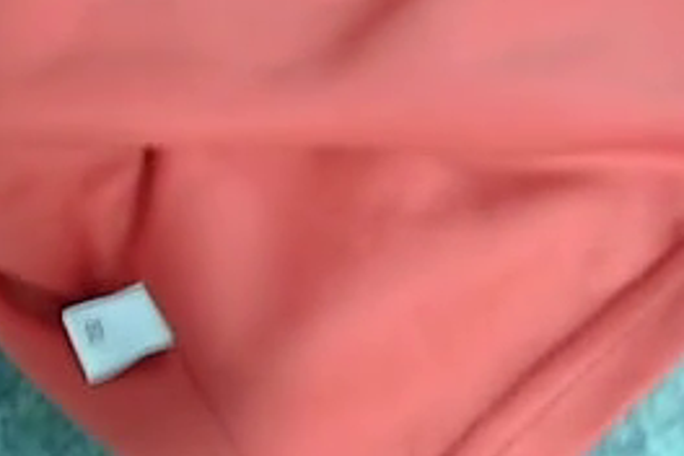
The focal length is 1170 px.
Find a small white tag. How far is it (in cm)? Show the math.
Location: (120, 332)
Edges: (104, 296), (133, 365)
Size in the image = √((133 − 104)² + (365 − 296)²) = 75 px
True size ≈ 1.3 cm
Depth = focal length × true size / size in the image = 1170 × 1.3 / 75 = 20.3 cm
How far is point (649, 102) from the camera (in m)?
0.207
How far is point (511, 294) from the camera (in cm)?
20.0
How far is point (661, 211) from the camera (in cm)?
20.9
